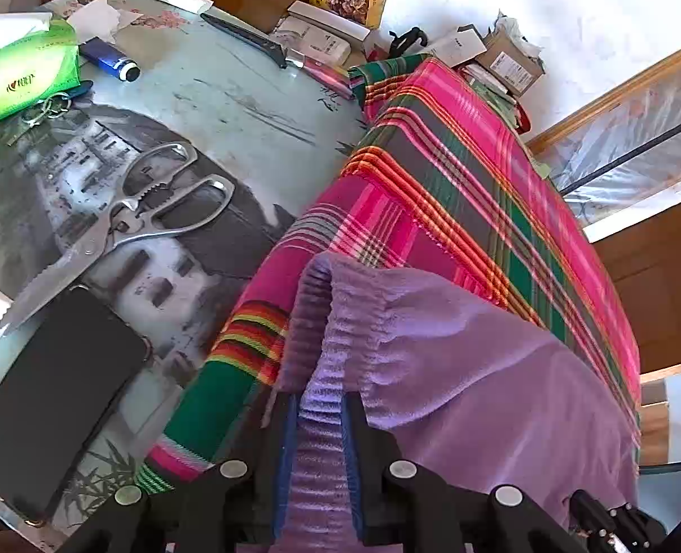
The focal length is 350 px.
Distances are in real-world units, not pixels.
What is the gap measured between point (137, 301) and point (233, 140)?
186mm

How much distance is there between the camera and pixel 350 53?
3.112 ft

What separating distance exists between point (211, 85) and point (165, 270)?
229mm

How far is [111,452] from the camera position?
0.558 ft

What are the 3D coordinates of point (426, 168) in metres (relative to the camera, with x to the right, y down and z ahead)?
(0.063, -0.079, 0.239)

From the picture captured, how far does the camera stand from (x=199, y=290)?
24.6 cm

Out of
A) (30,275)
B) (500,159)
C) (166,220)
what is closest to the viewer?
(30,275)

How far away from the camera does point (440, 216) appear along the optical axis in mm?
226

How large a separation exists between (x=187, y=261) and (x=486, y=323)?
0.21 m

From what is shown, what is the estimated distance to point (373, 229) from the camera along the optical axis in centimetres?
18.9

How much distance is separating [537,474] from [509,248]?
0.18 meters

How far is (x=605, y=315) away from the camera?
42.6 cm

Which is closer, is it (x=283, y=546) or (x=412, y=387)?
(x=283, y=546)

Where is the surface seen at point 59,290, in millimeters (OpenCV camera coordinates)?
(-194, 4, 182)

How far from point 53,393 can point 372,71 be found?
46.4 centimetres

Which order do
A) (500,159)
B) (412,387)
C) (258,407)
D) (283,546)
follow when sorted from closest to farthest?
(283,546) < (258,407) < (412,387) < (500,159)

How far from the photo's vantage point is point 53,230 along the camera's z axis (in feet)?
0.64

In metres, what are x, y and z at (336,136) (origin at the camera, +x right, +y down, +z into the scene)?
(-0.003, -0.170, 0.396)

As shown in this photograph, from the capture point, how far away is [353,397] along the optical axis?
0.10 m

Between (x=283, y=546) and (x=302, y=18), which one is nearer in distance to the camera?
(x=283, y=546)

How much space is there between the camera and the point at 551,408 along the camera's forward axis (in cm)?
20.9

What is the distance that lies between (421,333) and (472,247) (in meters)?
0.11

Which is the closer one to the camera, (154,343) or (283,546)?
(283,546)
